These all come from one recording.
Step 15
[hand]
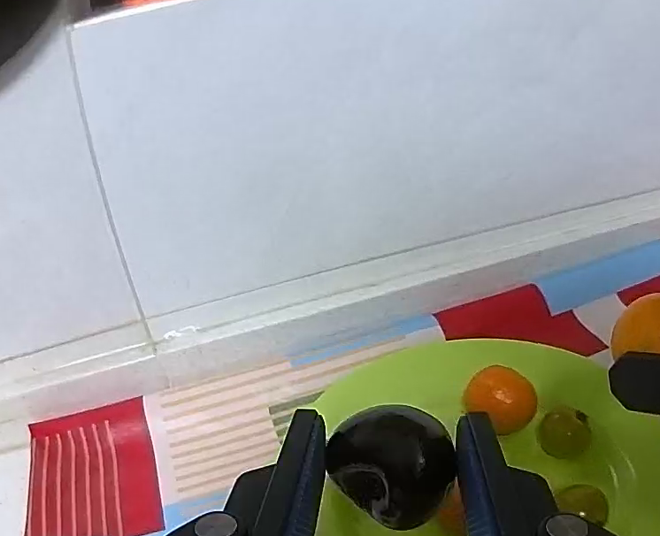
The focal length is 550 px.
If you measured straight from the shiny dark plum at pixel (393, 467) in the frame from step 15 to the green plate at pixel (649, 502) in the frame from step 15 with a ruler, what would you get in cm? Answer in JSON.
{"result_cm": 19.1}
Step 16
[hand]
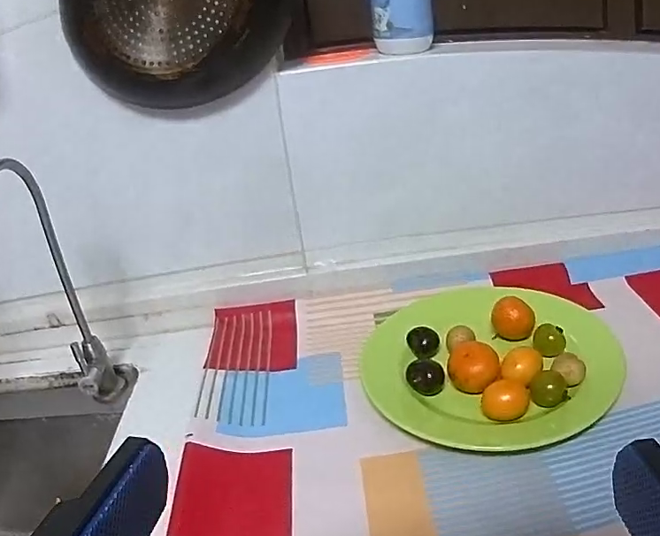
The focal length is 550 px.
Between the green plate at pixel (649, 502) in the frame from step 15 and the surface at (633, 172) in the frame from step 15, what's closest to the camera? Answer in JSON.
{"result": "green plate at pixel (649, 502) in the frame from step 15"}
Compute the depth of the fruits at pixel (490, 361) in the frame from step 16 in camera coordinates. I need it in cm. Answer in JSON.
{"result_cm": 39.7}
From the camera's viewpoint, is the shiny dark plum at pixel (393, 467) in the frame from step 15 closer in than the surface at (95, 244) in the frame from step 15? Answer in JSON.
{"result": true}
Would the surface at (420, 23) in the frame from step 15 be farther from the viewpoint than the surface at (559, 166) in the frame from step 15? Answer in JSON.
{"result": false}
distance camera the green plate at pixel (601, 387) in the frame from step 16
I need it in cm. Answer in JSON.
{"result_cm": 36.9}
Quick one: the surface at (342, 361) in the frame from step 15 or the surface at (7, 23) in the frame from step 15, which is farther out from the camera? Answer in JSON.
{"result": "surface at (342, 361) in the frame from step 15"}
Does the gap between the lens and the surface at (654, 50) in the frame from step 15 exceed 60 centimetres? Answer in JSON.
{"result": false}
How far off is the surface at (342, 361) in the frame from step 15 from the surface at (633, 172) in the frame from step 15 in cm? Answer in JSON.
{"result_cm": 28.9}
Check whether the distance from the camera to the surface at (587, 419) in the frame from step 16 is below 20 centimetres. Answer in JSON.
{"result": false}
